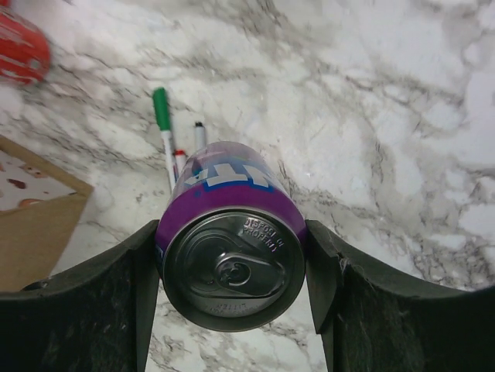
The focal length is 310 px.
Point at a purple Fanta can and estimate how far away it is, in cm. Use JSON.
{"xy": [230, 232], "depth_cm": 11.1}
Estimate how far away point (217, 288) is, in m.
0.12
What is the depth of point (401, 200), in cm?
32.5
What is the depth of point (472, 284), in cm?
33.9
